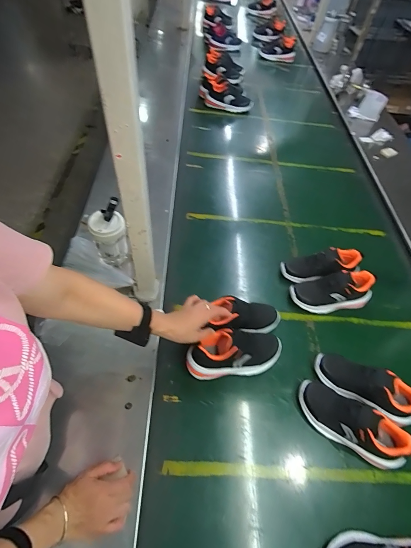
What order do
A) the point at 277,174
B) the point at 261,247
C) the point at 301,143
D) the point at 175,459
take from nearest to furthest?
the point at 175,459
the point at 261,247
the point at 277,174
the point at 301,143

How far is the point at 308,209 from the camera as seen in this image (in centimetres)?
116.0

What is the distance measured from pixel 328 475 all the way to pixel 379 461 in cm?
10.3

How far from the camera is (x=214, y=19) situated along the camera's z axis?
2055 millimetres

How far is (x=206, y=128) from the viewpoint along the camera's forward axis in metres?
1.353

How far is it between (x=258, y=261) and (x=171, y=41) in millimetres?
1870

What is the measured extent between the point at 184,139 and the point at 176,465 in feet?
3.863

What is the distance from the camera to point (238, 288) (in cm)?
85.1

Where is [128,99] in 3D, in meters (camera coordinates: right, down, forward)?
(-0.097, -0.219, 0.368)

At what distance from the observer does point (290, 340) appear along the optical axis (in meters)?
0.760

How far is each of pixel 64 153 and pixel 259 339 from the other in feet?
8.131

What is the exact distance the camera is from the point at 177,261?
2.909 ft

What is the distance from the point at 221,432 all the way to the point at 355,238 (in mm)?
767

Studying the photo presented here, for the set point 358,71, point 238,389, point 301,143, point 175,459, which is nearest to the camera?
point 175,459

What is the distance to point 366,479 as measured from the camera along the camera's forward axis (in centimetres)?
60.0

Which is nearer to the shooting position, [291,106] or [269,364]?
[269,364]

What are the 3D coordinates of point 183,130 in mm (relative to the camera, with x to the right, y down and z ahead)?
(-101, -646, 1321)

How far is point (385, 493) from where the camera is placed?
61.9cm

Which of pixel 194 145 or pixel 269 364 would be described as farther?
pixel 194 145

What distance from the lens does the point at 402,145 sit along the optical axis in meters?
1.335

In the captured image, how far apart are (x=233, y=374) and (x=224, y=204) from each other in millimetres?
624

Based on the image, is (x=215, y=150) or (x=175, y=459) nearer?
(x=175, y=459)

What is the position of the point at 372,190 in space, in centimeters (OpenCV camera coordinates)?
(63.1, -31.4, 111.1)
